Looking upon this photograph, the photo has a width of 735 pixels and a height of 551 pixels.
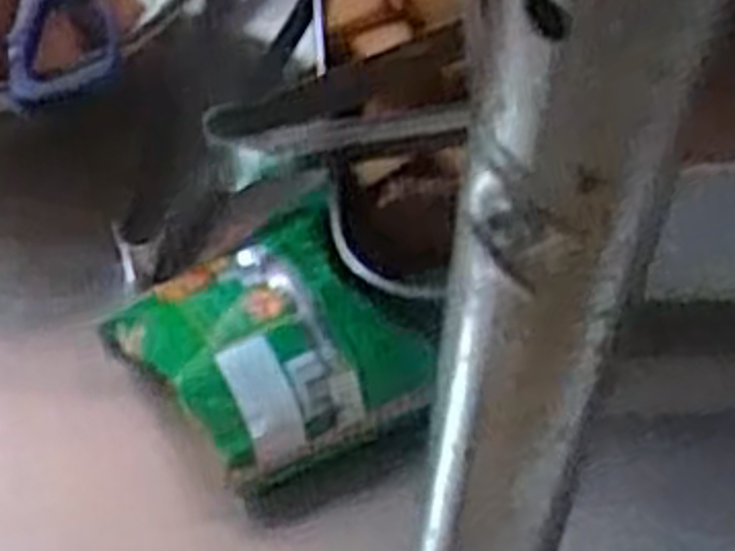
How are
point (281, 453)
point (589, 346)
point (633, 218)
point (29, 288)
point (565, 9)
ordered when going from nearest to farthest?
point (565, 9) → point (633, 218) → point (589, 346) → point (281, 453) → point (29, 288)

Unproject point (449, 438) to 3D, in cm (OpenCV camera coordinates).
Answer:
(1.9, 3.8, 33.2)

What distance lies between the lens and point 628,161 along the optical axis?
22.8 centimetres

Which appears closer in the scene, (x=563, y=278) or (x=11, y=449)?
(x=563, y=278)

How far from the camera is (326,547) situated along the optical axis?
480mm

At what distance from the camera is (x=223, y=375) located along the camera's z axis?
1.470 ft

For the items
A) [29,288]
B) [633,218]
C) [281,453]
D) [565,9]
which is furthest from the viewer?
[29,288]

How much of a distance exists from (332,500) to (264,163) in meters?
0.117

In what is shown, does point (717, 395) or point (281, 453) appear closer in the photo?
point (281, 453)

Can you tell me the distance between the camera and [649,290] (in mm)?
262

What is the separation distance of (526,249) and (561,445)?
0.240 ft

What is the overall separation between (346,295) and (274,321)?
0.029 m

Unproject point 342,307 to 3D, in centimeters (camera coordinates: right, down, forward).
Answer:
(-0.8, 1.1, 46.9)

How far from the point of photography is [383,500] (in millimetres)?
475

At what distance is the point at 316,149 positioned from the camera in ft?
1.595

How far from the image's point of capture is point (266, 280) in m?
0.470

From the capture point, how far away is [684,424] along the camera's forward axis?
545 millimetres

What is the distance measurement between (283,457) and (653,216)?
9.05 inches

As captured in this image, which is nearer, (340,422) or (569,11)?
(569,11)

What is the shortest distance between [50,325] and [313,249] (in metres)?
0.105

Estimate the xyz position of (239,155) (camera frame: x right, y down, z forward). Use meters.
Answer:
(-0.044, -0.041, 0.482)

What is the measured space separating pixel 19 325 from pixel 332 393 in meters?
0.126

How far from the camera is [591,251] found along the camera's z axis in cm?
24.7
